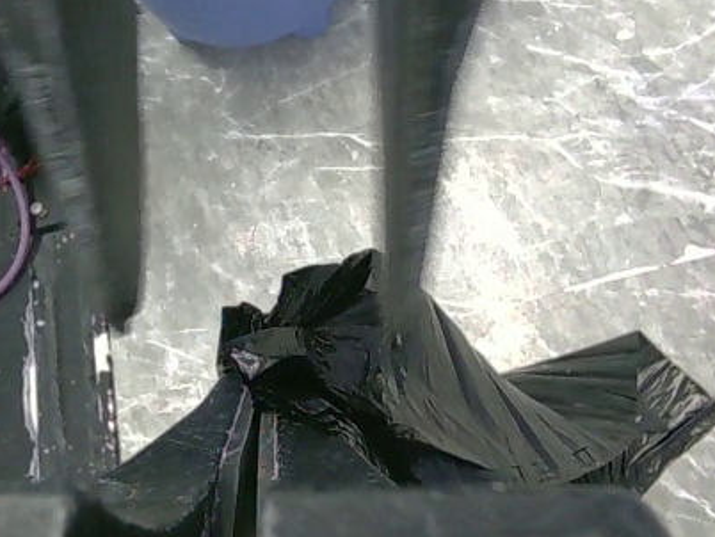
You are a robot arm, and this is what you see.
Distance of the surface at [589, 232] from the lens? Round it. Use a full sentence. The surface at [589, 232] lies at roughly 0.49 m from the camera.
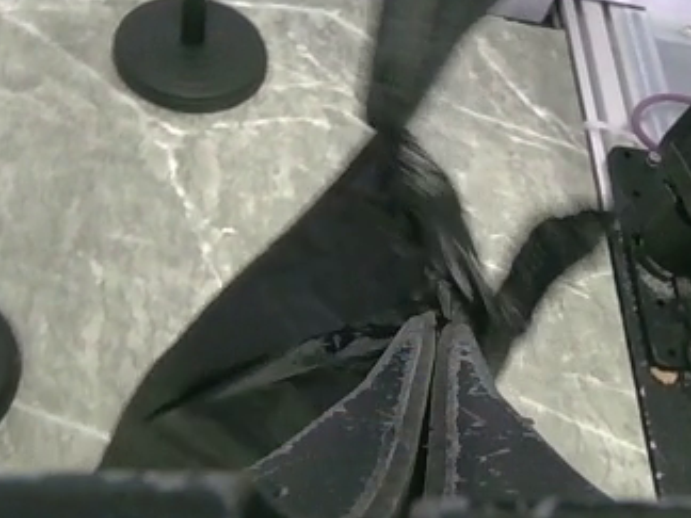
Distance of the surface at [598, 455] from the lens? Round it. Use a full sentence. The surface at [598, 455] lies at roughly 0.52 m from the camera.
